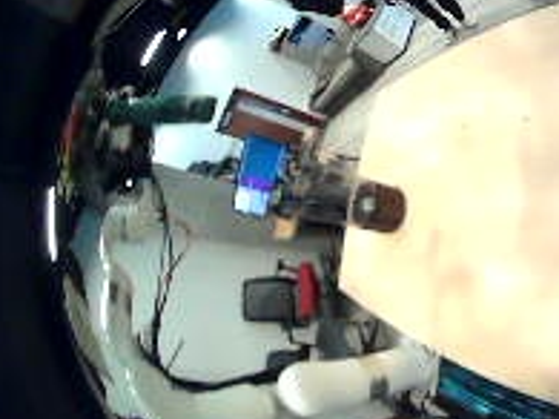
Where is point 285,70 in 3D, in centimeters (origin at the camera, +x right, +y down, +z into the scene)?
(-20.7, -260.6, 416.1)

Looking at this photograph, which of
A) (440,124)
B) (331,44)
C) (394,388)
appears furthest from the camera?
(331,44)

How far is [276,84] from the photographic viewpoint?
13.555ft

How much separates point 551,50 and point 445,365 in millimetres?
681

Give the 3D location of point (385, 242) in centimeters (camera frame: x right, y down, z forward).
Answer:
(25.2, 8.5, 50.1)

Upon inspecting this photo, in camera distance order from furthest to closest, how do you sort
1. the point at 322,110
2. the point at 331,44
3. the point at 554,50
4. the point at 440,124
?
1. the point at 322,110
2. the point at 331,44
3. the point at 440,124
4. the point at 554,50

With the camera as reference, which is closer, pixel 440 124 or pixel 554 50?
pixel 554 50

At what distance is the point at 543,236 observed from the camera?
122mm

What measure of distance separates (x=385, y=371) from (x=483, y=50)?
2.456 ft

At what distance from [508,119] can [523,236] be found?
0.216 metres

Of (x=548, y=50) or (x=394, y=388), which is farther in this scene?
(x=394, y=388)

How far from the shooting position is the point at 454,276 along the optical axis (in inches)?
10.63

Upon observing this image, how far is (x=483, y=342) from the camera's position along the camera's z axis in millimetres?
191

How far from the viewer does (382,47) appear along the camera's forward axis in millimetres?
2142

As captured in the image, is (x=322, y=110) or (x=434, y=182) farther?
(x=322, y=110)

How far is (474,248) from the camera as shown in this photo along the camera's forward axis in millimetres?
237

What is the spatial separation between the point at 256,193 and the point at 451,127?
1990 mm

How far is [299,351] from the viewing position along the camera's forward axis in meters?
1.516

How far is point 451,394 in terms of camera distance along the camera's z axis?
0.269 metres

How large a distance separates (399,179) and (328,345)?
52.68 inches

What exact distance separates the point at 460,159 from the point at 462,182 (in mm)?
52

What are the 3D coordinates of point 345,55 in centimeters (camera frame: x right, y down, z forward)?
(69.7, -243.2, 307.3)

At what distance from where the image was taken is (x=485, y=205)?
0.739 feet
